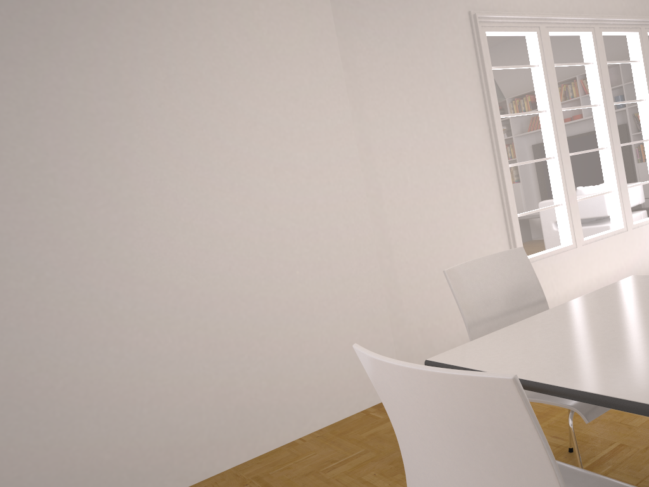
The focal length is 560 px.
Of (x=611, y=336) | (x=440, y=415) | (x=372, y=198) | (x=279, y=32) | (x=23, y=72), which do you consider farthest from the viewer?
(x=372, y=198)

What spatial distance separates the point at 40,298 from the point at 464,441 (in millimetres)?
2118

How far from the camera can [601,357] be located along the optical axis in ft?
4.96

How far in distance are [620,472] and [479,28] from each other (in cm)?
330

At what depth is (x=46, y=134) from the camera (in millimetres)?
2588

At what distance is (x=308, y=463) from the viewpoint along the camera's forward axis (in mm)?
2838

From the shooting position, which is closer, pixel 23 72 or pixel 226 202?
pixel 23 72

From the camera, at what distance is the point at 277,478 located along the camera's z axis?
8.99ft

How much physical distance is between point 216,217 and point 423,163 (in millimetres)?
1690

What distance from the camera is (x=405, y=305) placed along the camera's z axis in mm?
3853

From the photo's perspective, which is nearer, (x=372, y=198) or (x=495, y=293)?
(x=495, y=293)

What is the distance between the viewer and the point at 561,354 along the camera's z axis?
159 cm

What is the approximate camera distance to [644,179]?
18.3 ft

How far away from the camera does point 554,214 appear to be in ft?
15.8

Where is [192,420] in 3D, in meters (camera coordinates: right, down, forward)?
(-0.67, 0.96, 2.86)

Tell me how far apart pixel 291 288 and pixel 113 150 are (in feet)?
3.93

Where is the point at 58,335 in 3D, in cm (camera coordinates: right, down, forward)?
(-121, 47, 256)

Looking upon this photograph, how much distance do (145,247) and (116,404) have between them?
29.8 inches

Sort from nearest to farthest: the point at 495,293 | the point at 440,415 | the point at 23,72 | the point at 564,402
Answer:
the point at 440,415, the point at 564,402, the point at 495,293, the point at 23,72

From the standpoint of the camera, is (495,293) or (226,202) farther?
(226,202)

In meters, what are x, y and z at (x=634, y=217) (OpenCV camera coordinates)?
(3.00, -0.13, 5.45)

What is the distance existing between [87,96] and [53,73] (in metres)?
0.17

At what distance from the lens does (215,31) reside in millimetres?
3051
